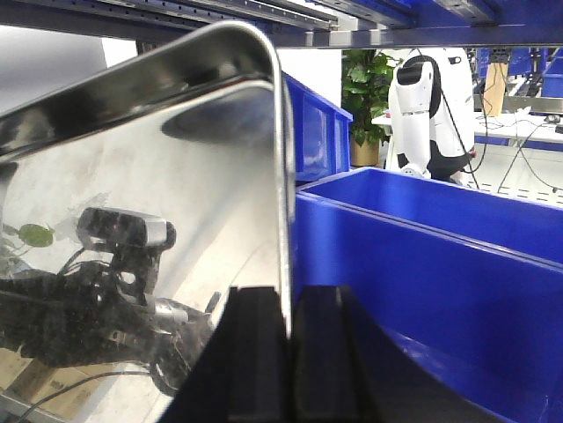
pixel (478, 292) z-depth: 53.6cm
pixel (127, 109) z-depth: 21.9cm
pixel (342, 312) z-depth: 10.1cm
